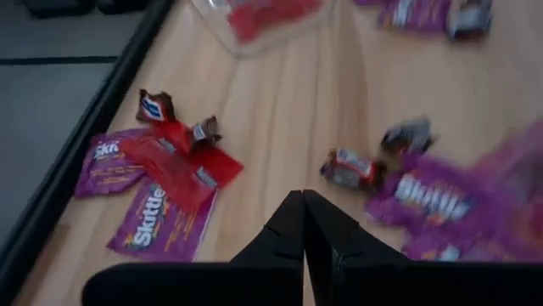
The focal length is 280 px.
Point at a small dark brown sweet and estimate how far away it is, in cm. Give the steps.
Location: (155, 110)
Edges: (139, 105), (173, 109)
Size in pixels = sqrt((173 - 139)^2 + (109 - 105)^2) = 34 px
Actual size ≈ 3.7 cm
Depth = focal length * actual size / size in pixels = 280 * 3.7 / 34 = 30.5 cm
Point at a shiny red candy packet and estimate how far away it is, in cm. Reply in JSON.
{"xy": [255, 15], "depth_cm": 34.1}
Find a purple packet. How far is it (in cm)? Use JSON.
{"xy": [159, 235], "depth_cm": 22.5}
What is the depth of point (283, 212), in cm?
8.3
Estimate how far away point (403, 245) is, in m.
0.195
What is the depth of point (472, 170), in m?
0.216
